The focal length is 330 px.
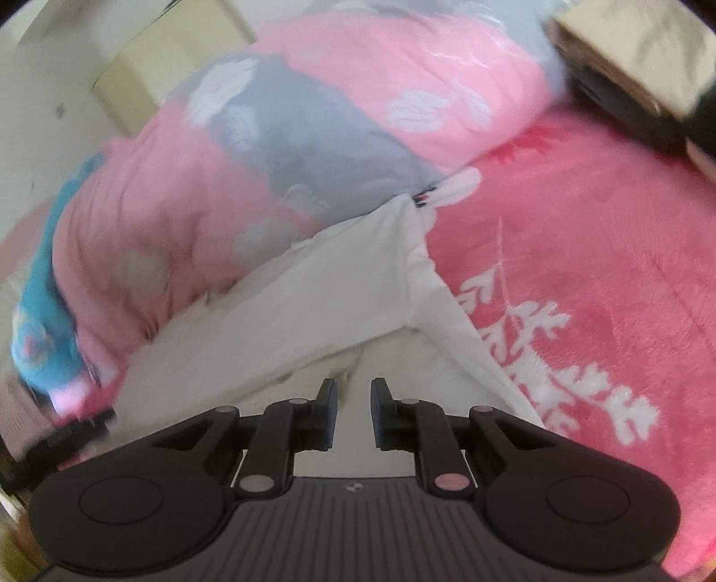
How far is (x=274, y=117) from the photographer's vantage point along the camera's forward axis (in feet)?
0.977

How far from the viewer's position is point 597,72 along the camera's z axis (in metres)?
0.246

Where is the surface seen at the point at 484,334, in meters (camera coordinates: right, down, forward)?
(0.081, 0.017, 0.204)

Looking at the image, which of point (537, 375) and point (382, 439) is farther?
point (537, 375)

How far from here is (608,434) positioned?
120mm

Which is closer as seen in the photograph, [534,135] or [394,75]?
[394,75]

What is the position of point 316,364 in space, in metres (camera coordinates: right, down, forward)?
(-0.030, 0.042, 0.246)

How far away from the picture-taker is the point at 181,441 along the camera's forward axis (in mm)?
73

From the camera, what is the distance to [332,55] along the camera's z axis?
29.6cm

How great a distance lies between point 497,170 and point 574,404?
0.291m

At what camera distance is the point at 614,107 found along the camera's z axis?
0.250 metres

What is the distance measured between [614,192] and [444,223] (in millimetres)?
176

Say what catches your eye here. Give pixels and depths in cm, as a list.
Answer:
- quilt (313, 134): 30.5 cm
- white garment (313, 305): 30.8 cm

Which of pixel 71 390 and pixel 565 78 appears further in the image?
pixel 71 390

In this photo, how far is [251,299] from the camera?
15.25 inches

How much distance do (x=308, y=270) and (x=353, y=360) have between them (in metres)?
0.157

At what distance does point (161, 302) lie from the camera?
0.472 metres

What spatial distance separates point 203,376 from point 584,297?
0.334 m
